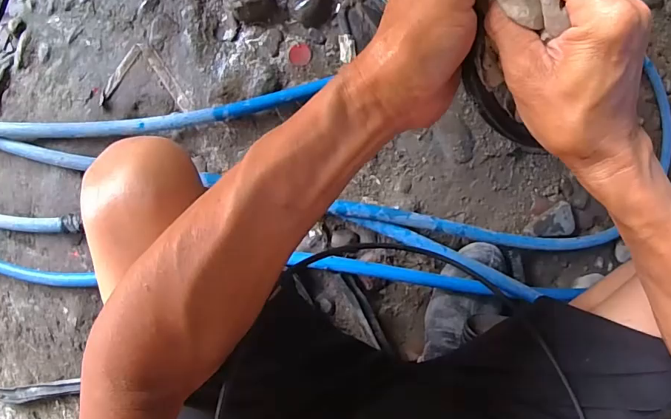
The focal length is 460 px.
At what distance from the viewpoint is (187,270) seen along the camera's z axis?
0.222m

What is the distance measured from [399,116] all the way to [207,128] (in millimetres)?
371

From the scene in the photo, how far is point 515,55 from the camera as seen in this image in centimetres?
19.8

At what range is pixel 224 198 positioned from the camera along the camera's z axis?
0.744ft

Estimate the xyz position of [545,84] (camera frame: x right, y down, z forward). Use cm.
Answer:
(9.7, -5.8, 19.1)

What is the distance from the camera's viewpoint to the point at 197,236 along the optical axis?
224 millimetres

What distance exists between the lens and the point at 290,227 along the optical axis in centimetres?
23.9

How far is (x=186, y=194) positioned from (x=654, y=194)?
27.1cm

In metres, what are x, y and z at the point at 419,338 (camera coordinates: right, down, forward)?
(0.109, 0.182, 0.616)

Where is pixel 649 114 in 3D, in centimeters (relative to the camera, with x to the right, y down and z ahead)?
(51.1, -14.9, 60.6)

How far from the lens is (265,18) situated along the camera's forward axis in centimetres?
53.7

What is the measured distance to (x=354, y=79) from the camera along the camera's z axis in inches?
8.53

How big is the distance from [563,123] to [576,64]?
0.030 m

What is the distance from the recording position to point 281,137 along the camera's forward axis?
0.225 meters

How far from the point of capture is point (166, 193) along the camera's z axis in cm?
26.1
